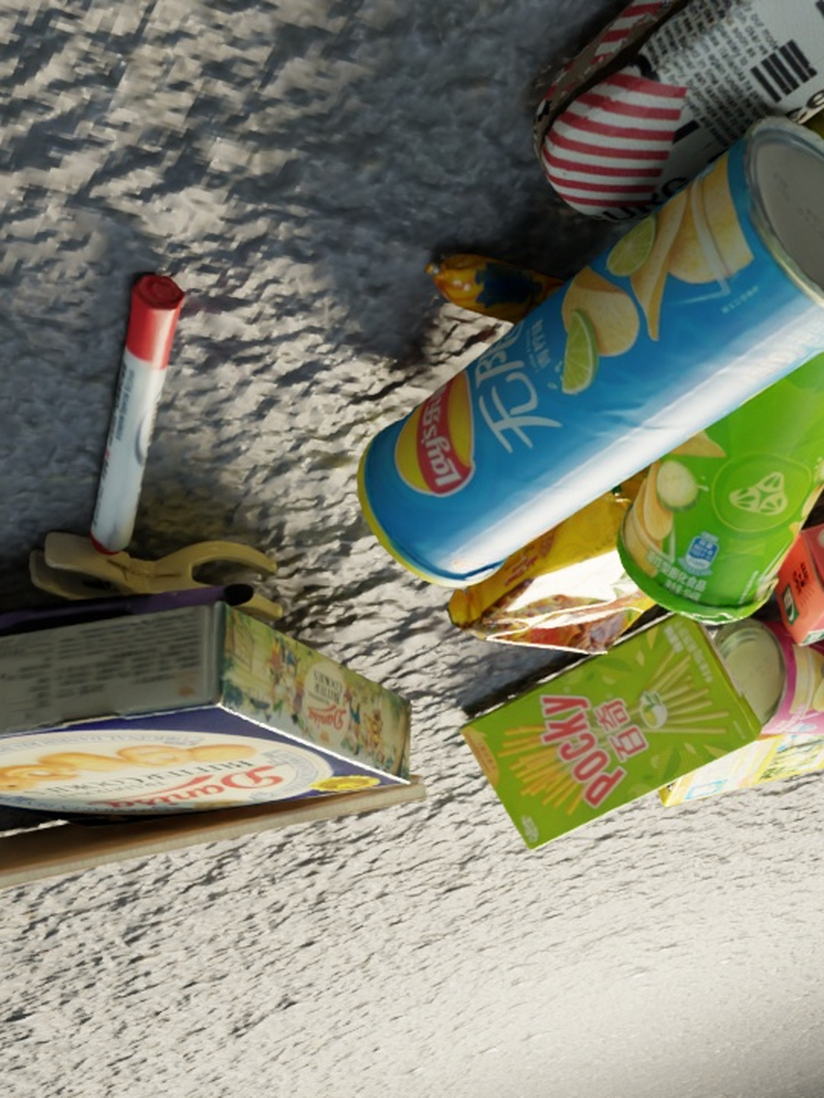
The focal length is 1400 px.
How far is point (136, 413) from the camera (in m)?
0.50
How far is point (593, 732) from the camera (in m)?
0.80
